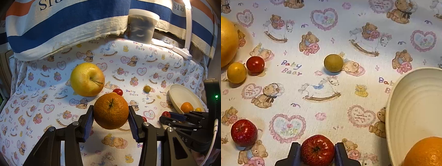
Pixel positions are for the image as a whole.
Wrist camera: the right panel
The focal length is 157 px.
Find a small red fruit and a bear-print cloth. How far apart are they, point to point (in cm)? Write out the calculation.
Small red fruit: at (318, 149), depth ~ 11.6 cm
Bear-print cloth: at (330, 18), depth ~ 17.9 cm
Gap in the image plane ~ 14.6 cm
Depth gap = 17.9 - 11.6 = 6.3 cm
Total distance = sqrt(gap in the image plane**2 + depth gap**2) = sqrt(14.6**2 + 6.3**2) = 15.9 cm
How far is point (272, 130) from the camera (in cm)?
14.8
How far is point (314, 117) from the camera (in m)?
0.16
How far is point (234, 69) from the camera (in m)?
0.18
